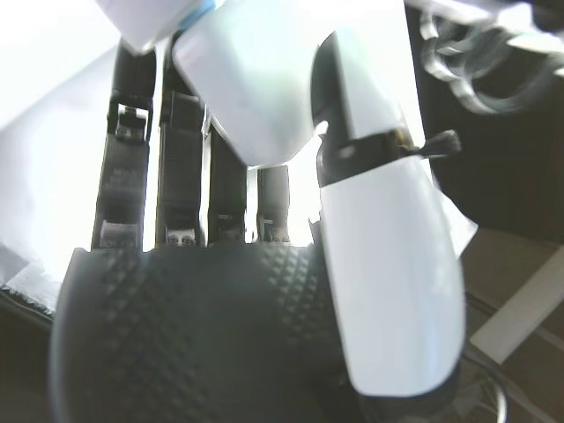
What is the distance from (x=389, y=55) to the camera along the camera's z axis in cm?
51.5

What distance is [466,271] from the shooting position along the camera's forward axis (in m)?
1.816

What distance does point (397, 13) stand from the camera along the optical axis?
1.649 feet

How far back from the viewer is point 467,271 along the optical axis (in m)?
1.816
